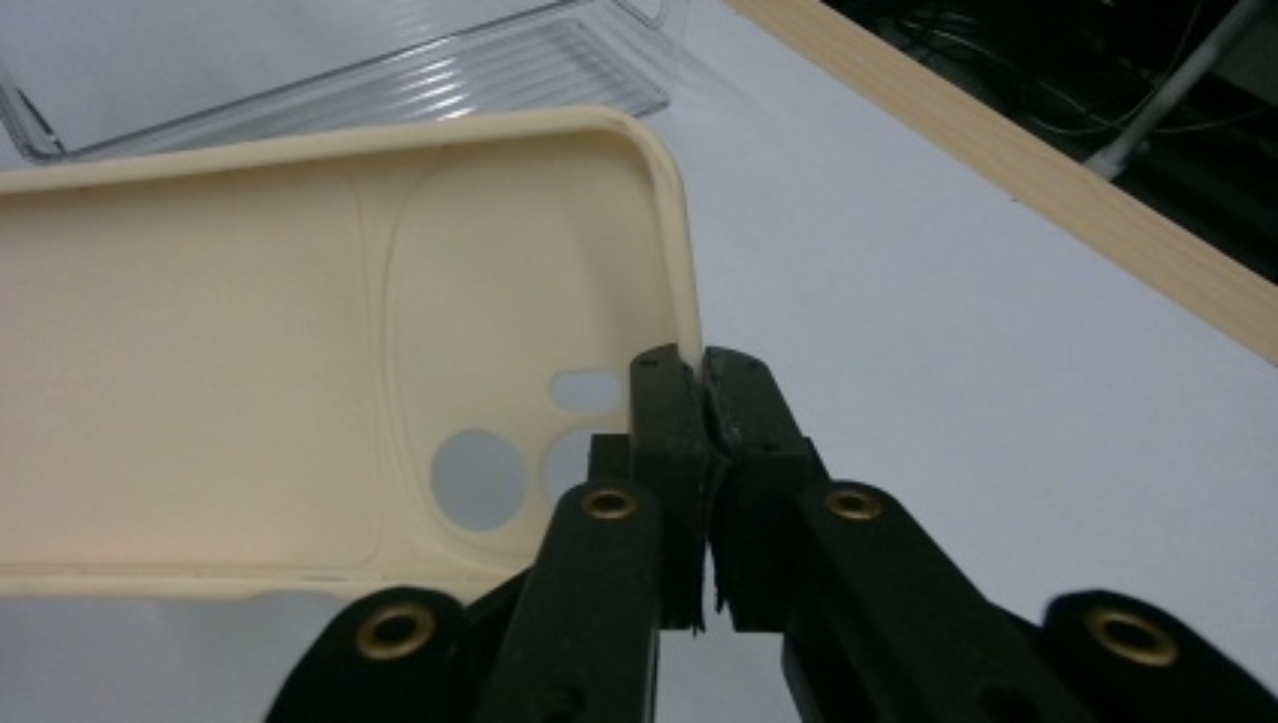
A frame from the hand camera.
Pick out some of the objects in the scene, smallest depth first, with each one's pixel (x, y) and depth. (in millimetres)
1. clear plastic tray: [351, 363]; 114 mm
2. clear plastic tray: [79, 79]; 301 mm

